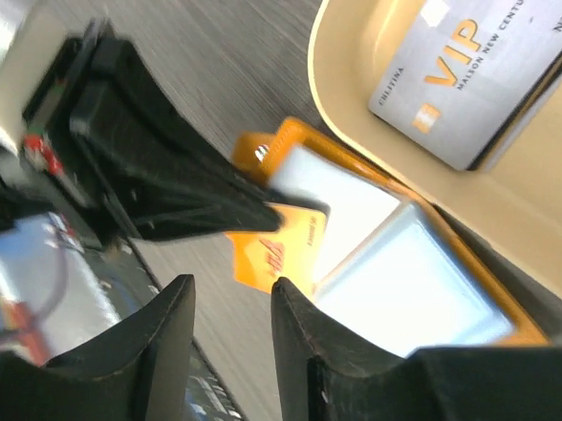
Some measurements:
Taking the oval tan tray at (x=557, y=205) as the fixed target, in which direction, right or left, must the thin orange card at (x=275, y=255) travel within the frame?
right
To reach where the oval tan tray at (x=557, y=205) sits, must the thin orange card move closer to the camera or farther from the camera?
closer
